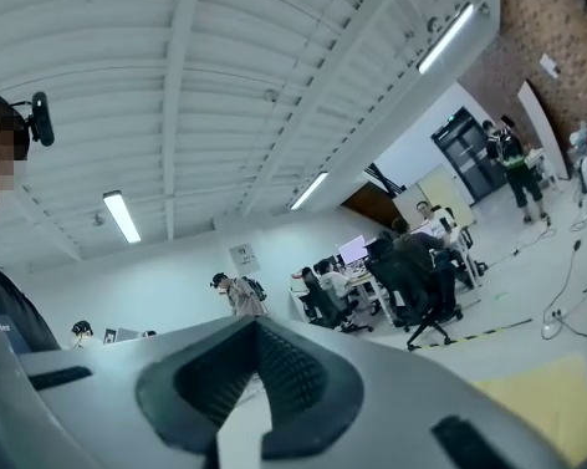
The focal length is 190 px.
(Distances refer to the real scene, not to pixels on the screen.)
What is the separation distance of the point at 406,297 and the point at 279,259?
2.63 metres

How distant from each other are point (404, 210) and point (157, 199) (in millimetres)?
5513

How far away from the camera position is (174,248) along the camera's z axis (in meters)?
3.09

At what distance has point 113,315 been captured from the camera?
2136 millimetres

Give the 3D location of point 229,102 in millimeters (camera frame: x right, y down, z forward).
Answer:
(-546, -1228, 1449)

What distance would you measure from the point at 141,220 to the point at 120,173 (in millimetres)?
1018

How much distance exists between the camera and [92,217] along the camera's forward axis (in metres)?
1.67

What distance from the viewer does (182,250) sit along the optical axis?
3.15 metres

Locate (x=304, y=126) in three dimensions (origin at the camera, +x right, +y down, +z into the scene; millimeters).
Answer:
(163, -1292, 2097)

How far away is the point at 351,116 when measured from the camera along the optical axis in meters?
2.30

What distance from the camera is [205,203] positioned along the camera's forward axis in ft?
9.14

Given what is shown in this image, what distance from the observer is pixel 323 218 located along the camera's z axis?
484.0cm

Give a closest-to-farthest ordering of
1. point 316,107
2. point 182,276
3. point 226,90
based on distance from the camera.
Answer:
point 226,90 < point 316,107 < point 182,276

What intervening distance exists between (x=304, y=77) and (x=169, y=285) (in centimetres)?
360.7

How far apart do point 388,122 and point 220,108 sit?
2.55m

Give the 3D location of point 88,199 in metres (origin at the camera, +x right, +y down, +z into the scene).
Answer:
(-2.456, -0.424, 1.449)

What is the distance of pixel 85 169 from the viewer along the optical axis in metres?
1.14

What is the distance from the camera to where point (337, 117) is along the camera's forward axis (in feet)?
7.32

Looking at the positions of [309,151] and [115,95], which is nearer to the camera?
[115,95]

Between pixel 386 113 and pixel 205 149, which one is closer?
pixel 205 149

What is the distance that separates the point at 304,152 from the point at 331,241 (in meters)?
2.55

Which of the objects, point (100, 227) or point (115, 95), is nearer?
point (115, 95)

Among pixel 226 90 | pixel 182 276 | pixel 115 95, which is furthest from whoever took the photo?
pixel 182 276
